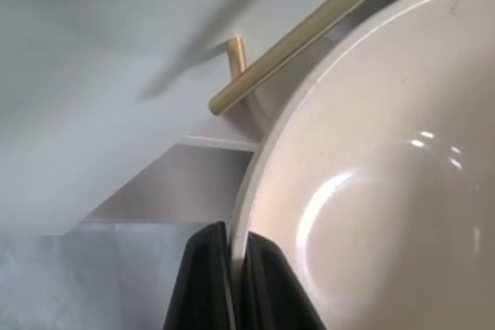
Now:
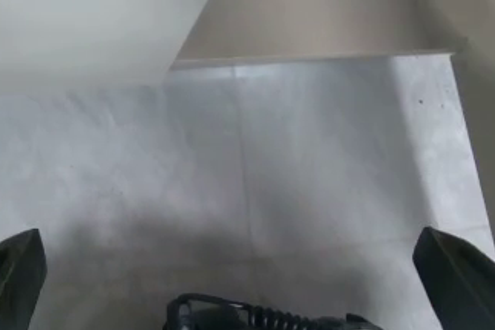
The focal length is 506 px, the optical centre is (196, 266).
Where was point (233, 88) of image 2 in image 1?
[113, 238]
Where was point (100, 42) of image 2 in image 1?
[32, 208]
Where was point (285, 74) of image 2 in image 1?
[154, 230]
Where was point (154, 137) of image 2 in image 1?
[47, 275]
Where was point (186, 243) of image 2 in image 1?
out of view
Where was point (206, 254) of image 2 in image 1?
out of view
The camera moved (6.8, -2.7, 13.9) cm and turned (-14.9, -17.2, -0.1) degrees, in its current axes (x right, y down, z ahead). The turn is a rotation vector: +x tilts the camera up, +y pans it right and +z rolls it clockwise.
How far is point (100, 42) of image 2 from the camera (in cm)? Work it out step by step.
Match in image 1: (32, 208)
Lens distortion: small
Without the rotation = (32, 208) rotated by (14.9, 17.2, 0.1) degrees = (185, 73)
Parallax in x = 185 - 100 = 85 px
Pixels from centre = 185 - 196 = -11 px
Depth = (focal length · move right - pixels from centre · move ahead) / parallax = (506 · 6.8 - (-11) · 13.9) / 85 = (3440.8 - (-152.9)) / 85 = 3593.7 / 85 = 42.3 cm
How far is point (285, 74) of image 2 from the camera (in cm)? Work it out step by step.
Match in image 1: (154, 230)
Lens distortion: small
Without the rotation = (154, 230) rotated by (14.9, 17.2, 0.1) degrees = (311, 89)
Parallax in x = 311 - 285 = 26 px
Pixels from centre = 311 - 196 = 115 px
Depth = (focal length · move right - pixels from centre · move ahead) / parallax = (506 · 6.8 - 115 · 13.9) / 26 = (3440.8 - 1598.5) / 26 = 1842.3 / 26 = 70.9 cm
